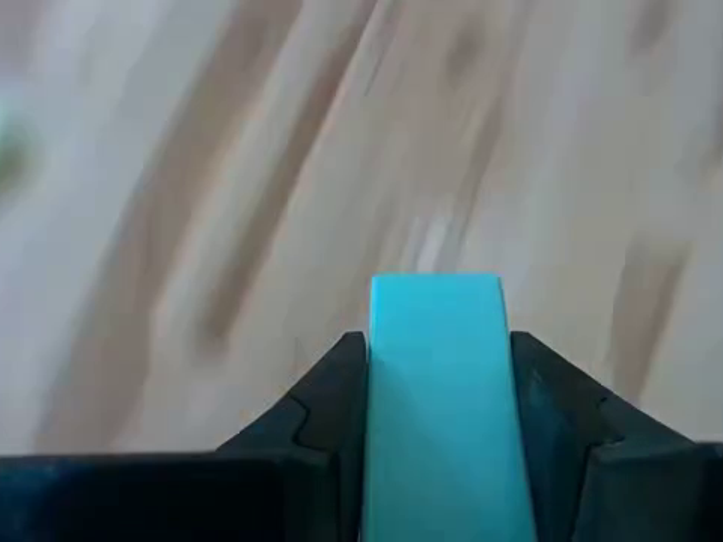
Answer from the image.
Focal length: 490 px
[request] Range to the teal block at (436,395)?
[reply] It's about 8.9cm away.
[request] what is distance of the surface at (167,88) to the camera
[reply] It's roughly 31.6cm from the lens.
[request] Say whether the surface at (353,419) is located less than 4cm from the camera that shot this. True or false?
[reply] false
